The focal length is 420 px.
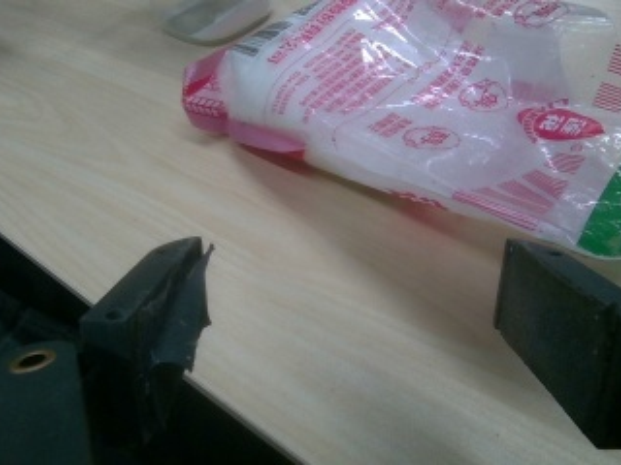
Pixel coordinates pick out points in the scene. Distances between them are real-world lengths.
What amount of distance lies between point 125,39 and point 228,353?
26.7 centimetres

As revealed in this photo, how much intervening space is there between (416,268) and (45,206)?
0.179m

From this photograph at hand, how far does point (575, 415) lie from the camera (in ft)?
0.248

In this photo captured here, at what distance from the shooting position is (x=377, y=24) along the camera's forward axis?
0.191 meters

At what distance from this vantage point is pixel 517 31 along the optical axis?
0.167 meters

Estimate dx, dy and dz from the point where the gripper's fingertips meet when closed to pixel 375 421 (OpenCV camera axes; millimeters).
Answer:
(11, 54, 21)

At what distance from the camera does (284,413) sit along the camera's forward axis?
5.42 inches

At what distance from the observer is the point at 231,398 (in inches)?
5.61

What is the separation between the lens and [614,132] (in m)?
0.147

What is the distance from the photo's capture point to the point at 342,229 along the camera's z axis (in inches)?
7.18

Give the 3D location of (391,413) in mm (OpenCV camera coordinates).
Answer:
(26, 58, 134)

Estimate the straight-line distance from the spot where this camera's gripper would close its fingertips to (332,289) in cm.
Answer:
5.5

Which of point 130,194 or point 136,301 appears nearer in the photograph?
point 136,301

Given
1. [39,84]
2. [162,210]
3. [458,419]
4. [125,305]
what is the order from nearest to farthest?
[125,305] → [458,419] → [162,210] → [39,84]

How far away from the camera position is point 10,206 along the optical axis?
21.0 cm

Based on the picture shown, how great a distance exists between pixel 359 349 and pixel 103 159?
0.170 meters

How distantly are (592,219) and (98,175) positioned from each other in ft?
0.721

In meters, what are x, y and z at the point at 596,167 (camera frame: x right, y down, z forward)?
(0.098, -0.022, 0.143)

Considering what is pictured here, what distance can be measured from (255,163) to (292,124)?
0.139 feet

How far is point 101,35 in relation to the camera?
0.318m

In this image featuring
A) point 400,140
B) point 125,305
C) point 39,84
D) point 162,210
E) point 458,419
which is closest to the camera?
point 125,305

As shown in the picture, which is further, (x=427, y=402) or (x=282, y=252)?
(x=282, y=252)

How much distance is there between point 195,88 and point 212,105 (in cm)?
1.7

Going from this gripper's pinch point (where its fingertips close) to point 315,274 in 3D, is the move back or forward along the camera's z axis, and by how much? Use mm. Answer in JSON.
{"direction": "forward", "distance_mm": 57}

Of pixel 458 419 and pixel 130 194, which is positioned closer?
pixel 458 419

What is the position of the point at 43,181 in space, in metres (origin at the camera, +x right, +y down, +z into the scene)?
(-0.139, -0.027, 0.219)

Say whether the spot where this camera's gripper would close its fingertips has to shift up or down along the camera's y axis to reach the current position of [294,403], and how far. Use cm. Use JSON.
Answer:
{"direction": "down", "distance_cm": 5.0}
